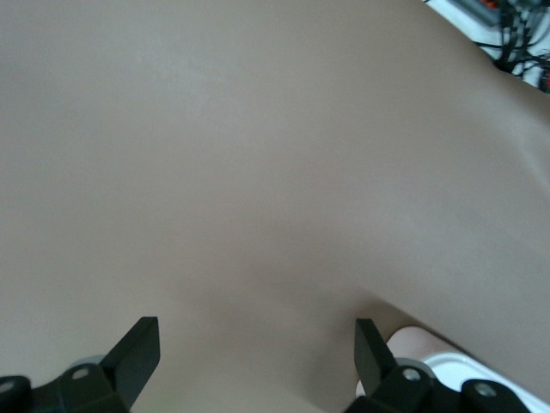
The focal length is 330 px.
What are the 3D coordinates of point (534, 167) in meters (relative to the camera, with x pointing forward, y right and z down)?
(0.606, 0.472, -0.079)

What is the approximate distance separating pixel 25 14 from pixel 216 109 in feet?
1.118

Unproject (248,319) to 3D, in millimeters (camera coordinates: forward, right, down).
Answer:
(634, -55, 208)

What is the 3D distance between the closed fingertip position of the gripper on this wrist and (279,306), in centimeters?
48.3

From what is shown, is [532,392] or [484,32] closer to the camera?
[484,32]

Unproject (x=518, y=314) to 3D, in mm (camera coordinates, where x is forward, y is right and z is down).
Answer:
(650, 474, 205)

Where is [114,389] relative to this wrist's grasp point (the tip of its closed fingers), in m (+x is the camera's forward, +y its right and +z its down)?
(-0.050, -0.046, 0.000)

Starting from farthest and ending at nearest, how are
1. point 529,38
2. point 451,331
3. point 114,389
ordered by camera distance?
1. point 451,331
2. point 529,38
3. point 114,389

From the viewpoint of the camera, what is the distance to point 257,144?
584 millimetres

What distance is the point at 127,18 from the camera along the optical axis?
546mm

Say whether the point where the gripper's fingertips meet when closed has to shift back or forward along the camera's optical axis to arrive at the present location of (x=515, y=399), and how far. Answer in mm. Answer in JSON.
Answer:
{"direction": "back", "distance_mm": 74}

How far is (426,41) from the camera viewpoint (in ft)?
1.858

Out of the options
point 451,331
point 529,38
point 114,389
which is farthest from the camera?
point 451,331

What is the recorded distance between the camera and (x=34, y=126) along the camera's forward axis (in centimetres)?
56.8

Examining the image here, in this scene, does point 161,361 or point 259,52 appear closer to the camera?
point 259,52

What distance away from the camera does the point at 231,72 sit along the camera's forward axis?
1.853 feet

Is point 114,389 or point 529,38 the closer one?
point 114,389

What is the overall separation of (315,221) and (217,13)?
0.391m

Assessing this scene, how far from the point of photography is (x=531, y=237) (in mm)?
626

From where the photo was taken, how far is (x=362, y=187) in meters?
0.602

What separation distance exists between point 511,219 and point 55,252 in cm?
84.7

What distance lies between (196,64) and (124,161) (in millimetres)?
209

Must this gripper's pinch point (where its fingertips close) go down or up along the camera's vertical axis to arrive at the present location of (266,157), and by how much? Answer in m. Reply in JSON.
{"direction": "up", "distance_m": 0.156}

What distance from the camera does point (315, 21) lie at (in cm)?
55.6

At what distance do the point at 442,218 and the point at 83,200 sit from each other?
2.139ft

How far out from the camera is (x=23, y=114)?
564mm

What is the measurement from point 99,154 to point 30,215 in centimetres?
16.9
